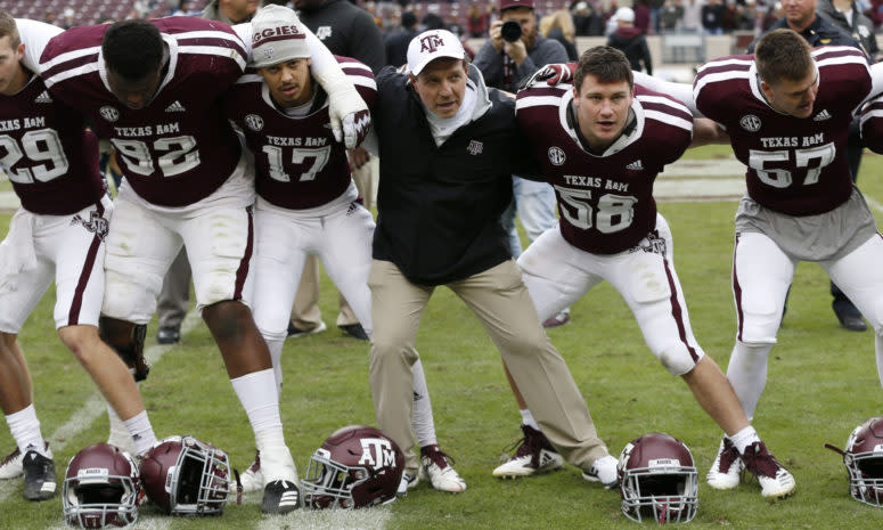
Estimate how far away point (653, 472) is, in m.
7.469
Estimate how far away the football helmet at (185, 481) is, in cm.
759.0
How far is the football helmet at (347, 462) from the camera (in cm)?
770.7
